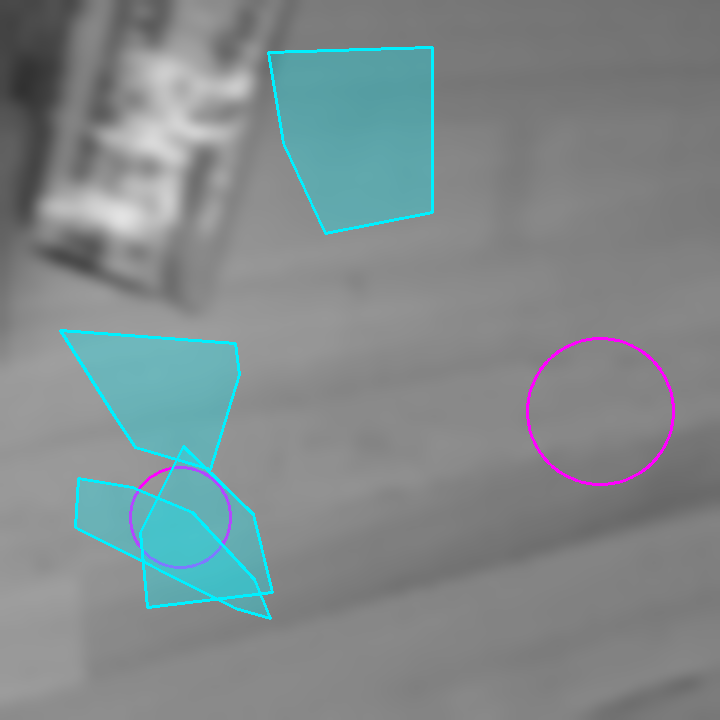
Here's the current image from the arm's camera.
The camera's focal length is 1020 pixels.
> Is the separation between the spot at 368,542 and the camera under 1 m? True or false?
true
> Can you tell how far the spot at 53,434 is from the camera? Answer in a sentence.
The spot at 53,434 lies at roughly 0.392 m from the camera.
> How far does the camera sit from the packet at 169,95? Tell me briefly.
The packet at 169,95 sits 0.231 m from the camera.
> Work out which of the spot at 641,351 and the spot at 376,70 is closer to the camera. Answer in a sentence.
Of the spot at 641,351 and the spot at 376,70, nearest the camera position is the spot at 376,70.
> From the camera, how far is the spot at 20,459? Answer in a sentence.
The estimated depth of the spot at 20,459 from the camera is 0.390 m.
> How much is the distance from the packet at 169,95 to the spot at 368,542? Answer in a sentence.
Between the packet at 169,95 and the spot at 368,542, the distance is 0.244 m.
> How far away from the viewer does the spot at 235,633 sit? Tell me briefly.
The depth of the spot at 235,633 is 0.442 m.
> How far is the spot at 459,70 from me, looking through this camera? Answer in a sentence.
The camera is separated from the spot at 459,70 by 0.399 m.
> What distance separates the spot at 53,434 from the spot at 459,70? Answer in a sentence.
The distance from the spot at 53,434 to the spot at 459,70 is 0.186 m.
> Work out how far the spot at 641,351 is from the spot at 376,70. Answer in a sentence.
The 3D distance between the spot at 641,351 and the spot at 376,70 comes to 0.162 m.
